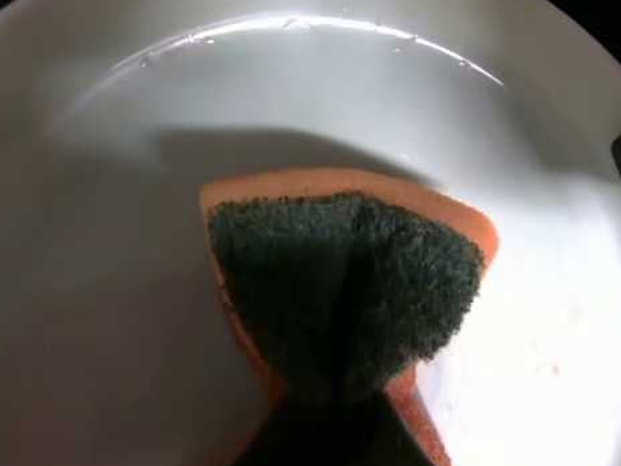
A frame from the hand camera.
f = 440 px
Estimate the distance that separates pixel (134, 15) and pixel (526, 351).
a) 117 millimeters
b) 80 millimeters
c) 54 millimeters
a
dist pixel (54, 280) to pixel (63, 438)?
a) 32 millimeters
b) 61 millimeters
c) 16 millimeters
a
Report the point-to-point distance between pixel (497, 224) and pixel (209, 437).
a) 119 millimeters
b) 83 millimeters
b
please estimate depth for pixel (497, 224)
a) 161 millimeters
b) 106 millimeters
b
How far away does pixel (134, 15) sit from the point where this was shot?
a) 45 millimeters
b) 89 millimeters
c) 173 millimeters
b
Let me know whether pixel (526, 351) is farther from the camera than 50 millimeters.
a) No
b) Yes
b
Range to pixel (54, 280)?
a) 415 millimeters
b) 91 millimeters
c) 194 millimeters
b
